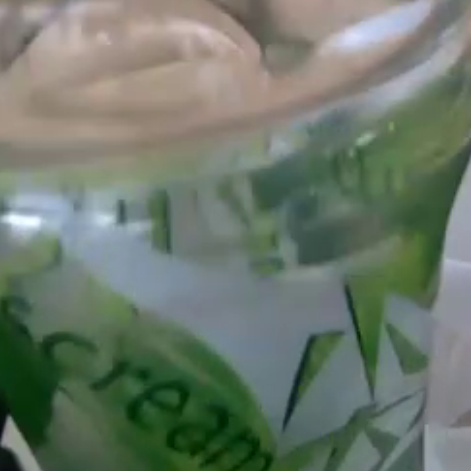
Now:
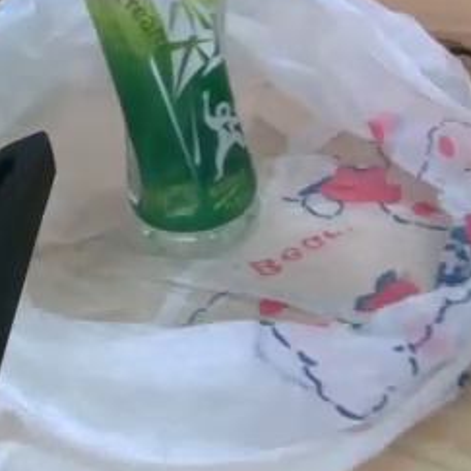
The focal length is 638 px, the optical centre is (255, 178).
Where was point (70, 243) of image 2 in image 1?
out of view
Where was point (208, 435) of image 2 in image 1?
out of view
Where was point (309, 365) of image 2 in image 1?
out of view
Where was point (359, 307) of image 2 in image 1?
out of view
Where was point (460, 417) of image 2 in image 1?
out of view
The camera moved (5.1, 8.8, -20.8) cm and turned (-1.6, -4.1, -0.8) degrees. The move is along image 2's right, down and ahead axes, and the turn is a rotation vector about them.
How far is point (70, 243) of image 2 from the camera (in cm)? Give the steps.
Match in image 1: out of view, so can't triangulate
Depth by eye ≈ 36.0 cm
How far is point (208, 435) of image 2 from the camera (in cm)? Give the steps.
Match in image 1: out of view, so can't triangulate
Depth by eye ≈ 22.3 cm
